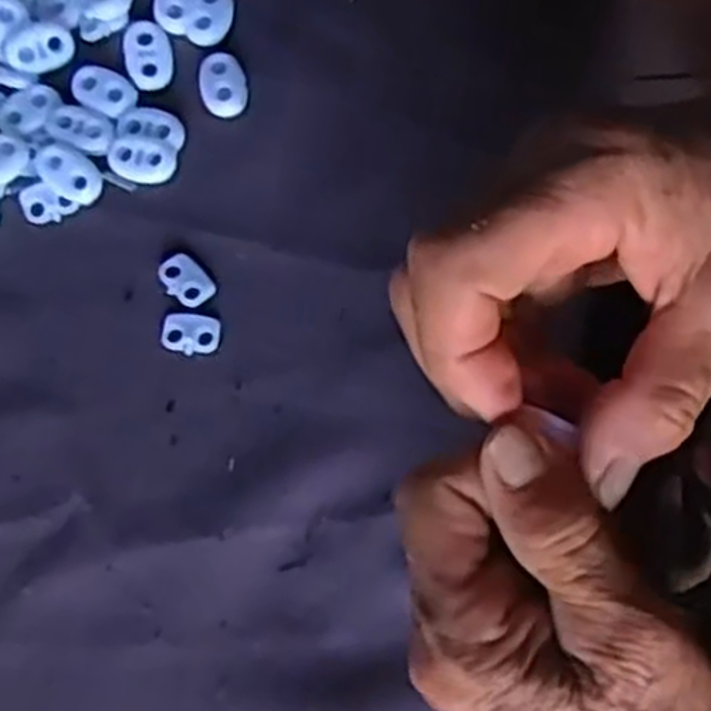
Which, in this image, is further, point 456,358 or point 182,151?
point 182,151

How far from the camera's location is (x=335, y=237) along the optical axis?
0.359 metres

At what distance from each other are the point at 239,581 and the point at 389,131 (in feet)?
0.516

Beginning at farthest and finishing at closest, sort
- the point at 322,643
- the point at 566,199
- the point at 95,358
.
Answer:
1. the point at 95,358
2. the point at 322,643
3. the point at 566,199

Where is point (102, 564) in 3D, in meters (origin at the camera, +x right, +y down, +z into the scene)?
(-0.078, 0.066, 0.336)

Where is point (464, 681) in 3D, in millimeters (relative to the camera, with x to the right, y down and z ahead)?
(23, 70, 220)

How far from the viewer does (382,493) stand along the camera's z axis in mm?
333

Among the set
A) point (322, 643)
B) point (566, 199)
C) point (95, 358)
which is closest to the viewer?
point (566, 199)

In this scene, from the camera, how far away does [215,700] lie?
12.63 inches

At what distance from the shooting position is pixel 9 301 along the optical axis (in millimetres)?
364

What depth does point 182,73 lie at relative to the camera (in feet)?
1.241

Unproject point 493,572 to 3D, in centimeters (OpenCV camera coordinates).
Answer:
(3.1, 4.9, 23.1)

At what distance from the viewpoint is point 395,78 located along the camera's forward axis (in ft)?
1.207

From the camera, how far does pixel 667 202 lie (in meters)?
0.219

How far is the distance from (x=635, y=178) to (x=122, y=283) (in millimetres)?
199

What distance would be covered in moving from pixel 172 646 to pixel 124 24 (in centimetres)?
20.9

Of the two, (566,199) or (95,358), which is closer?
(566,199)

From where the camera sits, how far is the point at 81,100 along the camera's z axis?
0.378 metres

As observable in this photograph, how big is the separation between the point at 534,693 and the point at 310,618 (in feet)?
0.389

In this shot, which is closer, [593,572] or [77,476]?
[593,572]

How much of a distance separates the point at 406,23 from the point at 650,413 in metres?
0.200

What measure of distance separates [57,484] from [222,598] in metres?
0.064

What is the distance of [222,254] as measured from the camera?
1.189ft
